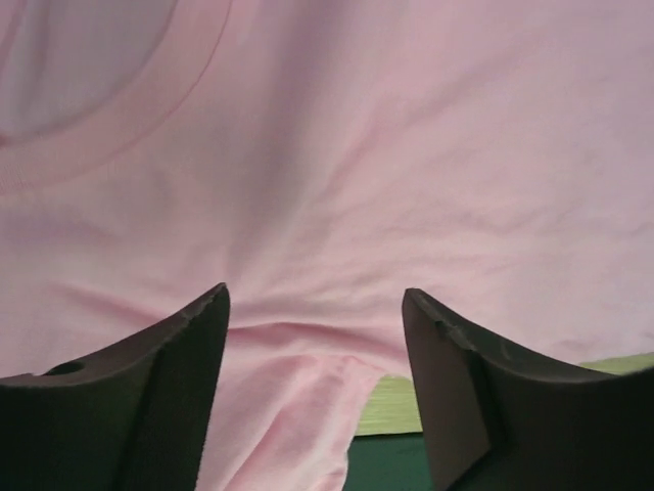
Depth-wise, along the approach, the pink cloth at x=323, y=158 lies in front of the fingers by 79 mm.
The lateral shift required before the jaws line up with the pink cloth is 2 mm to the right.
